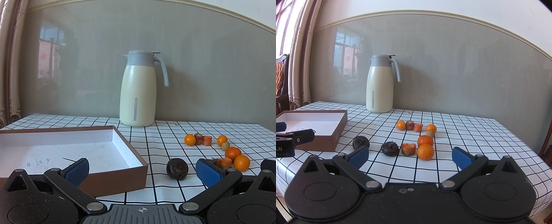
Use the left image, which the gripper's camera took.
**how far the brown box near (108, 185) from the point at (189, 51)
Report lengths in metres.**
0.634 metres

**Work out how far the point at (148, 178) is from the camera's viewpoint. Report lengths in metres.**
0.287 metres

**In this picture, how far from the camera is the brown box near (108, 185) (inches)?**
9.0 inches

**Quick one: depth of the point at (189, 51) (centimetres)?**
65.8 centimetres

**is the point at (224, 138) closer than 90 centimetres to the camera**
Yes

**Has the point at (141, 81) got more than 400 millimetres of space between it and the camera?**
Yes

